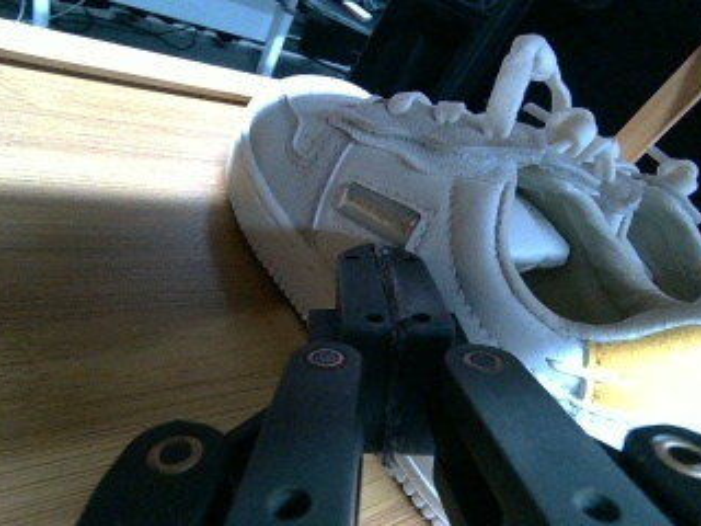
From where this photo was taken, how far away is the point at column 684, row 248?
about 16.4cm
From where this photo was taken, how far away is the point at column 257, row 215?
about 13.8cm
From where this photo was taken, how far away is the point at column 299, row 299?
about 12.6cm
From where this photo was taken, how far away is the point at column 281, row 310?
about 13.4cm
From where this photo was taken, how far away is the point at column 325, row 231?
about 12.4cm
